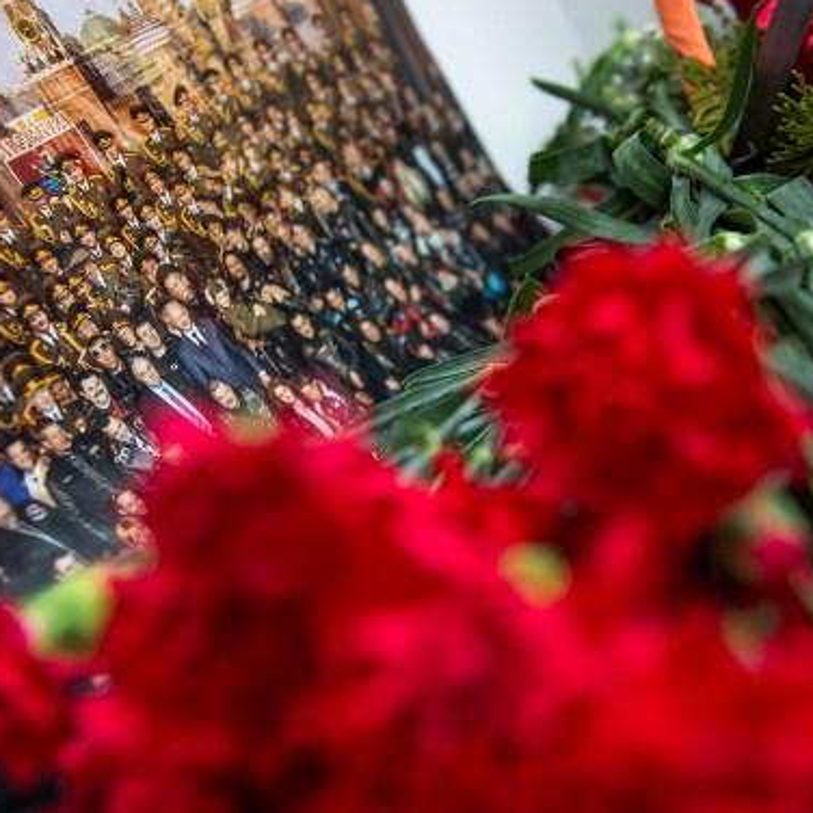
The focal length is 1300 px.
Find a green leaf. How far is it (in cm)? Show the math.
Location: (576, 217)
Edges: (476, 200), (651, 238)
Size in the image = sqrt((651 - 476)**2 + (238 - 200)**2) = 179 px
Physical size ~ 5.4 cm
Depth = focal length * physical size / size in the image = 1300 * 5.4 / 179 = 39.2 cm
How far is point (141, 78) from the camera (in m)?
0.409
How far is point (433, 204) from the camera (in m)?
0.521
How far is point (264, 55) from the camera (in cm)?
46.6
